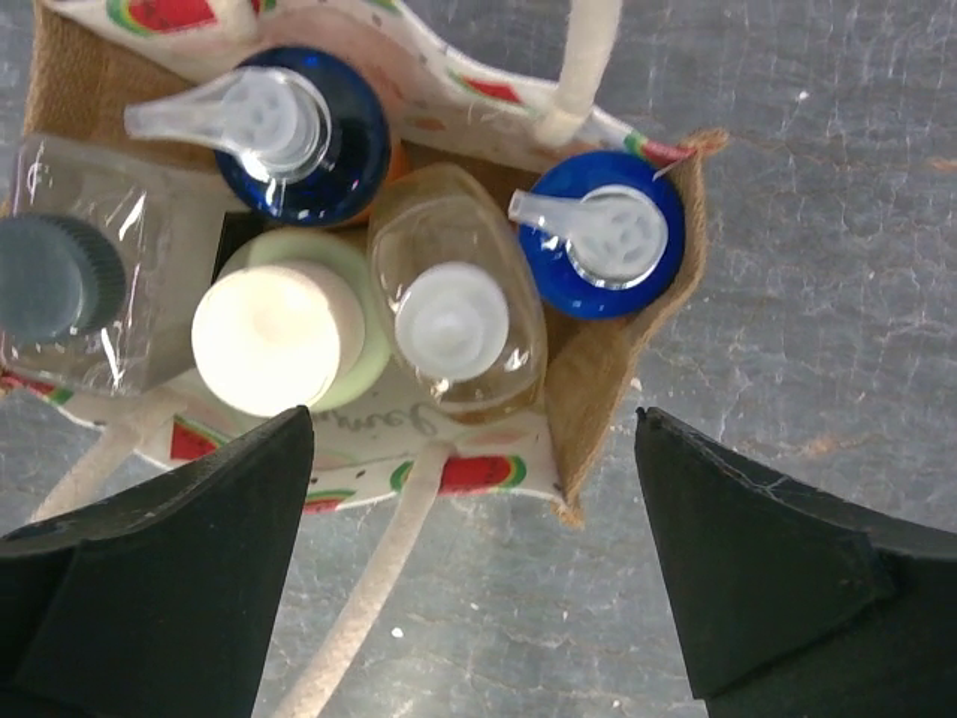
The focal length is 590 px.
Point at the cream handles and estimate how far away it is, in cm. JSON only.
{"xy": [591, 62], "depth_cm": 14.2}
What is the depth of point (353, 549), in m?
0.371
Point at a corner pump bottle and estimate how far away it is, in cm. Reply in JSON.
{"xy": [606, 231], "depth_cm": 15.3}
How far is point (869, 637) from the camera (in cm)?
6.2
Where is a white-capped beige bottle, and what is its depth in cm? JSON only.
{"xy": [450, 307], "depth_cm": 15.1}
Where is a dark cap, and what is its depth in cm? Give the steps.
Location: (60, 275)
Opposite edges: (63, 216), (63, 340)
Span in pixels = 340 − 216 = 124 px
True span ≈ 3.3 cm
Distance from the camera = focal length × true span / span in pixels = 590 × 3.3 / 124 = 15.7 cm
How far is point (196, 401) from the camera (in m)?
0.224
